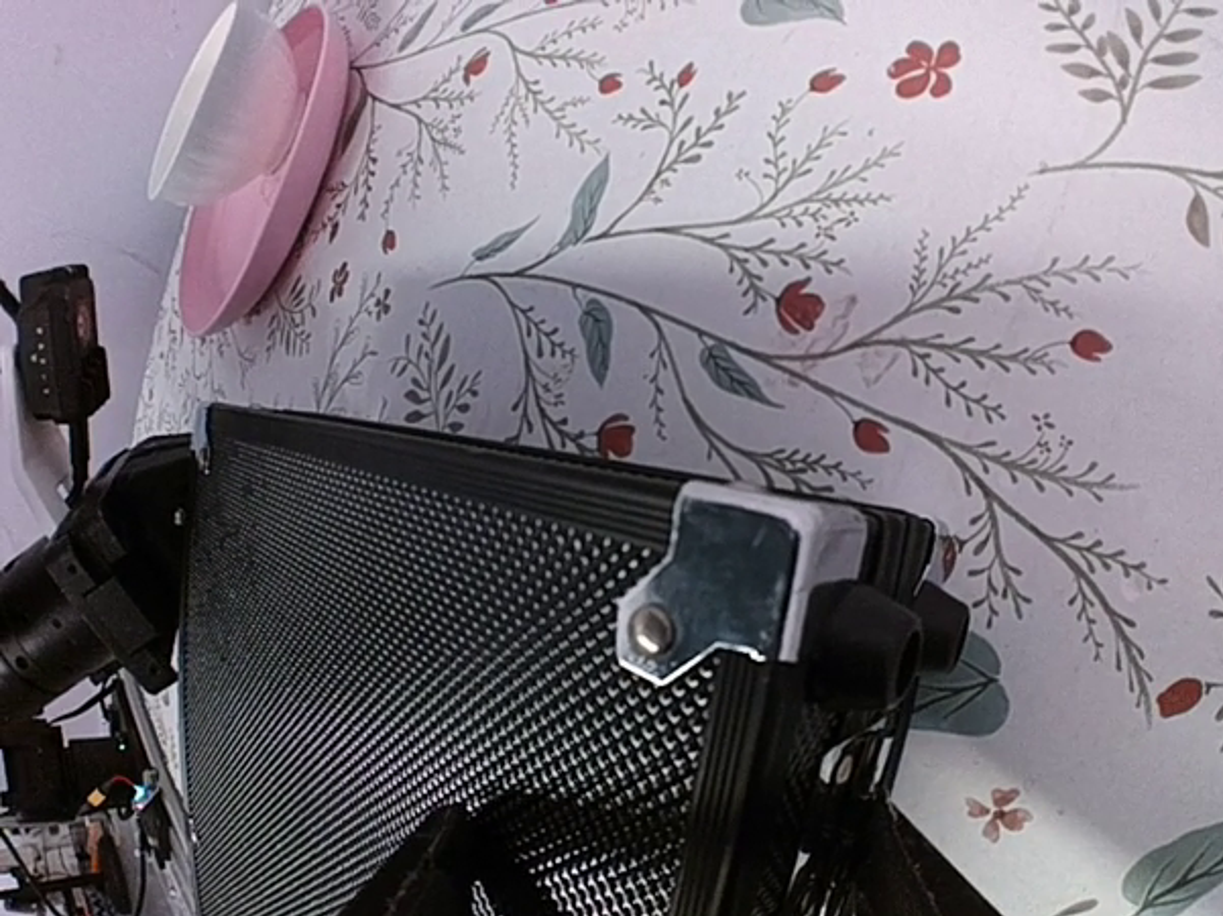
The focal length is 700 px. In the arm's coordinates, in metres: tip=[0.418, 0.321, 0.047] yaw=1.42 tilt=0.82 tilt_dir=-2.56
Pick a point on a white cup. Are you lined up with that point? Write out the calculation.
White cup: pixel (233, 121)
Where the gripper would land if it went straight down: (663, 839)
Gap right in the picture: about -0.243 m
Gap up in the picture: about 0.255 m
Picture right, in the arm's axes = (cos(yaw), sin(yaw)) = (cos(1.42), sin(1.42)) = (0.150, 0.989)
Picture up, in the arm's axes = (-sin(yaw), cos(yaw)) = (-0.989, 0.150)
Move = gap right * picture right + gap up * picture up = -0.243 * (0.150, 0.989) + 0.255 * (-0.989, 0.150) = (-0.289, -0.202) m
New position = tip + move = (0.418, 0.321) + (-0.289, -0.202) = (0.129, 0.119) m
Distance to move = sqrt((-0.289)^2 + (-0.202)^2) = 0.353 m
Lined up (within 0.02 m)? 0.353 >= 0.02, so no
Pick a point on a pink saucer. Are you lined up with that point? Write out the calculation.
Pink saucer: pixel (241, 235)
Where the gripper would land if it went straight down: (663, 839)
Gap right in the picture: about -0.332 m
Gap up in the picture: about 0.242 m
Picture right, in the arm's axes = (cos(yaw), sin(yaw)) = (cos(1.42), sin(1.42)) = (0.150, 0.989)
Picture up, in the arm's axes = (-sin(yaw), cos(yaw)) = (-0.989, 0.150)
Move = gap right * picture right + gap up * picture up = -0.332 * (0.150, 0.989) + 0.242 * (-0.989, 0.150) = (-0.289, -0.292) m
New position = tip + move = (0.418, 0.321) + (-0.289, -0.292) = (0.129, 0.029) m
Distance to move = sqrt((-0.289)^2 + (-0.292)^2) = 0.411 m
Lined up (within 0.02 m)? 0.411 >= 0.02, so no
